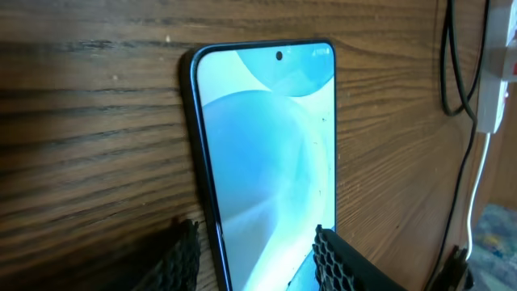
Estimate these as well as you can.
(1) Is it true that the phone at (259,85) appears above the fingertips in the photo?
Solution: yes
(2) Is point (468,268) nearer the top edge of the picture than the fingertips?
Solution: no
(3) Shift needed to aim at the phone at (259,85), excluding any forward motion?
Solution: 0.001m right, then 0.049m up
